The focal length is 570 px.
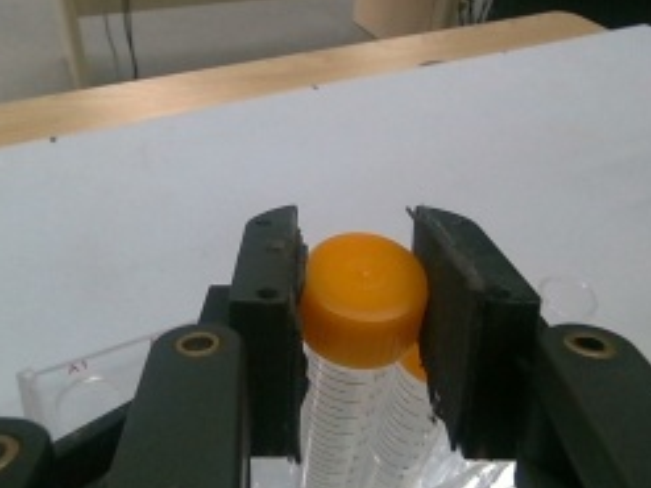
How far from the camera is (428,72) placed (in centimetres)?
49.3

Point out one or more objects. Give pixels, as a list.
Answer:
- clear plastic tube (365, 288)

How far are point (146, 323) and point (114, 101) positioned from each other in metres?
0.26

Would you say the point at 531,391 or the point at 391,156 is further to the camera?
the point at 391,156

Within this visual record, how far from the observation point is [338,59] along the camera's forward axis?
54.4 centimetres

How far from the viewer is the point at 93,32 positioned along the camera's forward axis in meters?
1.55

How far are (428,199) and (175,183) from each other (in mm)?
157

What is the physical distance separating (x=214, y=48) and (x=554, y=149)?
5.987 ft

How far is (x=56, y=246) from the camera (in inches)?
11.78

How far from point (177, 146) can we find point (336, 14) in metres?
2.19

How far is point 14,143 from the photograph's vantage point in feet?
1.31

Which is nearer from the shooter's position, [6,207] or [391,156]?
[6,207]

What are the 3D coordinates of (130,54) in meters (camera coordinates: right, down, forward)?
(-0.517, -0.502, 1.491)

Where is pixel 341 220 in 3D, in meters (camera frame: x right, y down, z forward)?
(0.009, -0.014, 0.337)

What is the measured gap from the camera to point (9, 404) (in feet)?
0.75

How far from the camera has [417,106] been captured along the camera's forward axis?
44.7cm

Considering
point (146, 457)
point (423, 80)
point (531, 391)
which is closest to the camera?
point (146, 457)

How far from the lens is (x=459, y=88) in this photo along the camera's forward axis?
47.5cm
